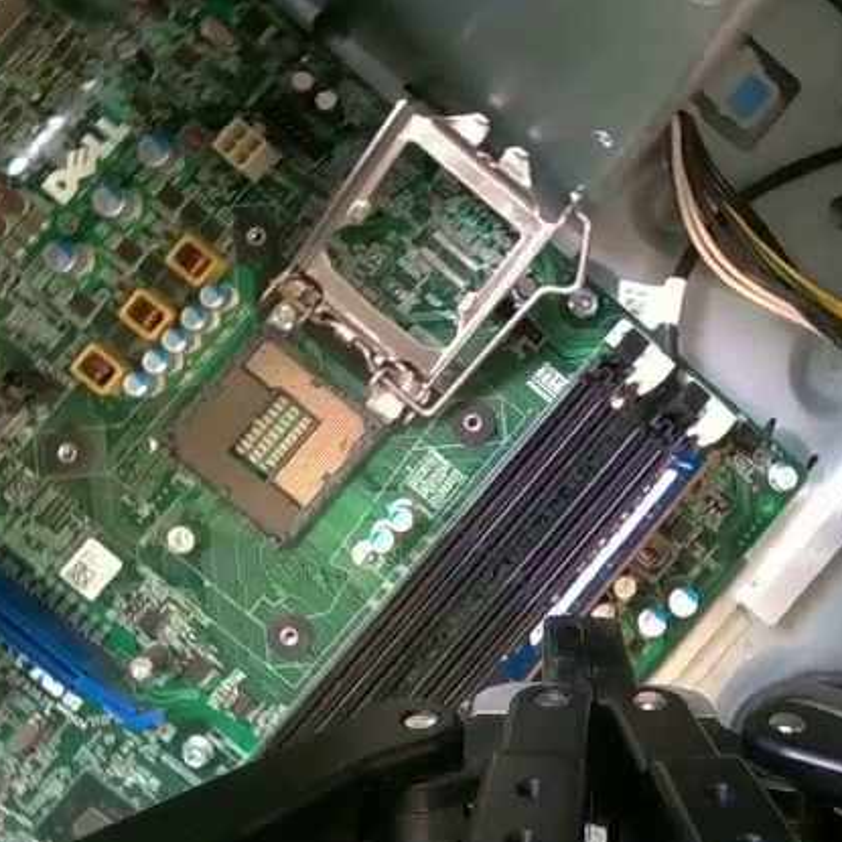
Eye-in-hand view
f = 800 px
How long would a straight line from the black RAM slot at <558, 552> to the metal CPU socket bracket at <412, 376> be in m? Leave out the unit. 0.060
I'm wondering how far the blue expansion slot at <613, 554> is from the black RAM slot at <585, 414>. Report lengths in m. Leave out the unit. 0.037
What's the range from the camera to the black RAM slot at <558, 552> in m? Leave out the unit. 0.210
